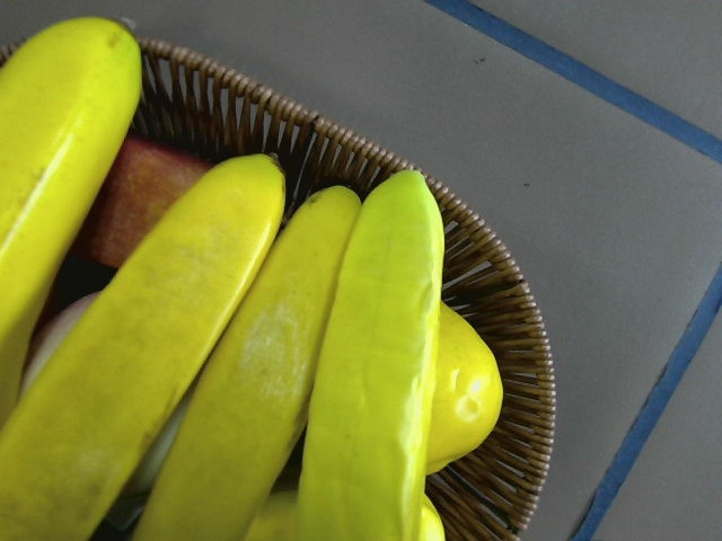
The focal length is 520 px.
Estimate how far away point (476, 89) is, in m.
0.255
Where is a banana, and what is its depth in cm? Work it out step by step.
Pixel: (76, 436)
Edges: (83, 314), (189, 384)
Span in the image = √((189 − 83)² + (384 − 314)²) = 127 px
Real span ≈ 3.7 cm
Distance from the camera = focal length × real span ÷ span in the image = 520 × 3.7 ÷ 127 = 15.1 cm
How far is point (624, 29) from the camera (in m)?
0.254
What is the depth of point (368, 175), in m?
0.216
